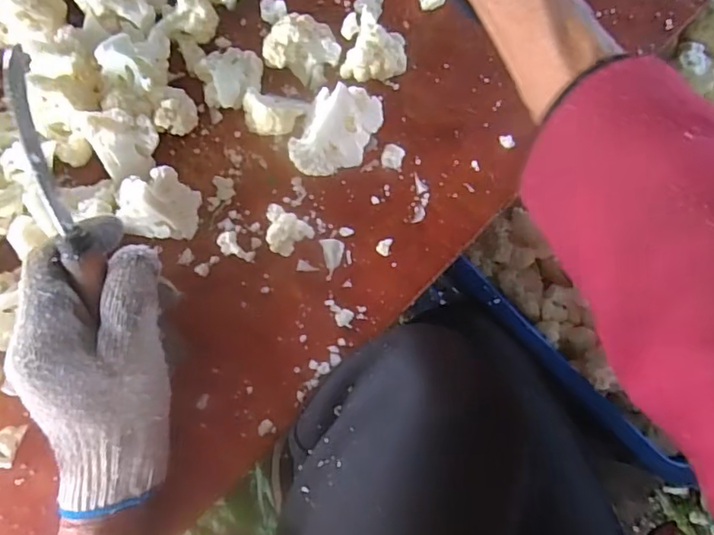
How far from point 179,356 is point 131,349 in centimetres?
7.2

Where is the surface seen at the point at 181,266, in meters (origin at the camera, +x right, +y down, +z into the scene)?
(-0.112, -0.001, 0.352)

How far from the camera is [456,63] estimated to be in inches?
15.69

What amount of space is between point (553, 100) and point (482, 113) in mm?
103

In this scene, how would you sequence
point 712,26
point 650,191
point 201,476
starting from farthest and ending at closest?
point 712,26 → point 201,476 → point 650,191

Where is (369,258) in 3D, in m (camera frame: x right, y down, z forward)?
(0.008, -0.006, 0.360)

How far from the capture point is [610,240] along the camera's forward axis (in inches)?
10.45

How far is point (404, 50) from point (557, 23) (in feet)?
0.44

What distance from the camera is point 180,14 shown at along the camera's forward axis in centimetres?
37.3

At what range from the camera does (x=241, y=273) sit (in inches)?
13.92

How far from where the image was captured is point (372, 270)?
358 mm

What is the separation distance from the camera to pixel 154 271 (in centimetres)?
28.5

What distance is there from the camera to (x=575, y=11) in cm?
28.7

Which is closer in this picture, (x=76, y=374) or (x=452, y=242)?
(x=76, y=374)

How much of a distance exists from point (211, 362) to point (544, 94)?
0.24m

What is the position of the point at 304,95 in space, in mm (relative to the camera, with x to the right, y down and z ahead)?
(-37, -122, 388)

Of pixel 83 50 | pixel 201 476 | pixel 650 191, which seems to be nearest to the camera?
pixel 650 191

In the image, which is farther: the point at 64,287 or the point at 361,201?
the point at 361,201

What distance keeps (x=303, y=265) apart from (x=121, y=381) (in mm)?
133

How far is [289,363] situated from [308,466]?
7.1 cm

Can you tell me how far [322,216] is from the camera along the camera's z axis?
0.37 m

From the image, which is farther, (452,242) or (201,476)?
(452,242)

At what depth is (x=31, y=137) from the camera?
242mm
